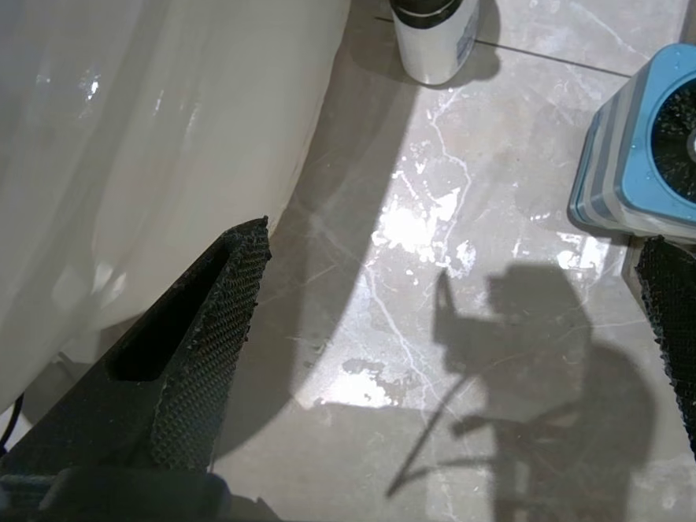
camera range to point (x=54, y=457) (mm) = 68
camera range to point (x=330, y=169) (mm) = 502
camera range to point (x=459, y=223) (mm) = 476
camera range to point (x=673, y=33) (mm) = 429
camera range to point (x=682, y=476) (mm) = 437
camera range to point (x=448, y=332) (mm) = 479
